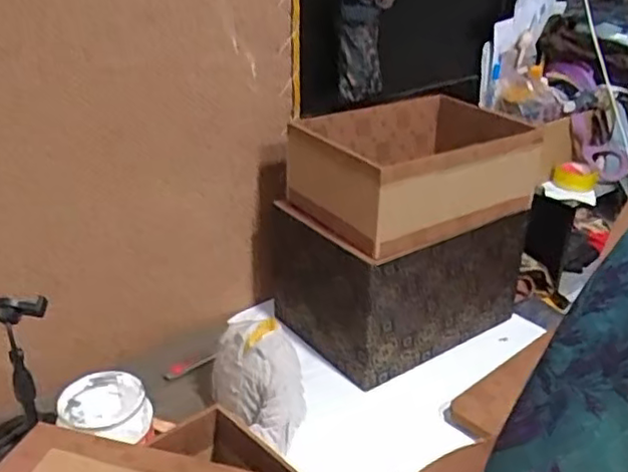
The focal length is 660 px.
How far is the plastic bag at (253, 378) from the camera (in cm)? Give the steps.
Opposite edges: (267, 318), (283, 455)
Actual span ~ 20.3 cm
Span in the image = sqrt((283 - 267)**2 + (455 - 318)**2) = 138 px
Depth = focal length * actual span / span in the image = 660 * 20.3 / 138 = 97.1 cm
